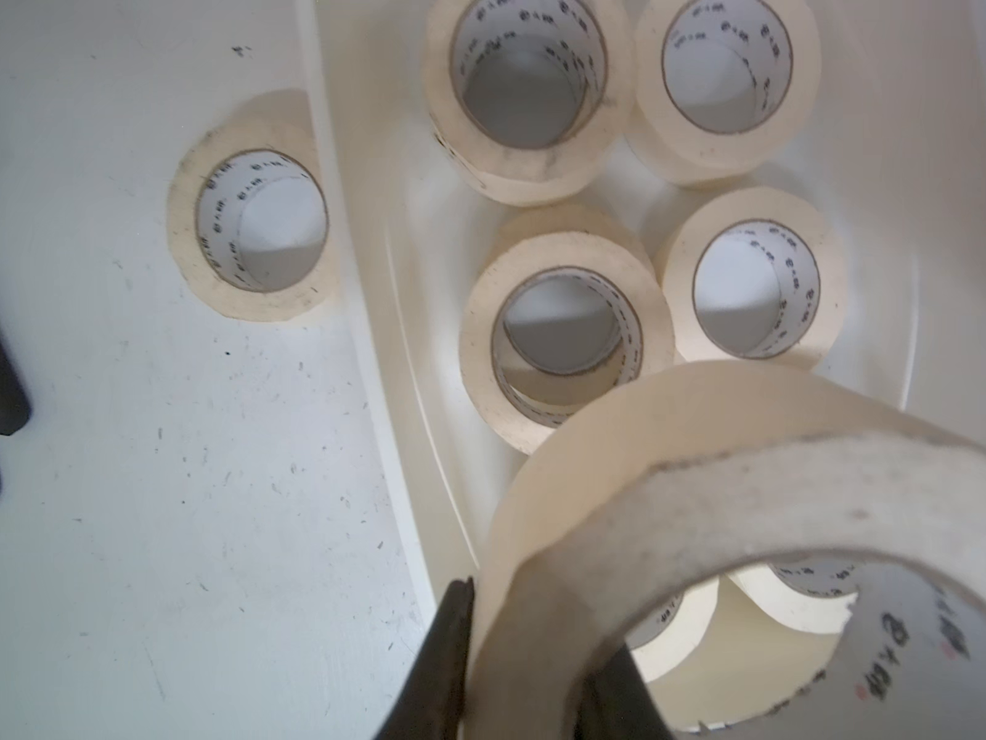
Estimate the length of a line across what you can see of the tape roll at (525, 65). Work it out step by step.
Real size ≈ 10.5 cm
Opposite edges: (426, 102), (632, 102)
Size in the image = 632 − 426 = 206 px
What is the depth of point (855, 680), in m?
0.095
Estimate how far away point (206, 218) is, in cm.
25.4
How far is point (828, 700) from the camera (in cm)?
9.8
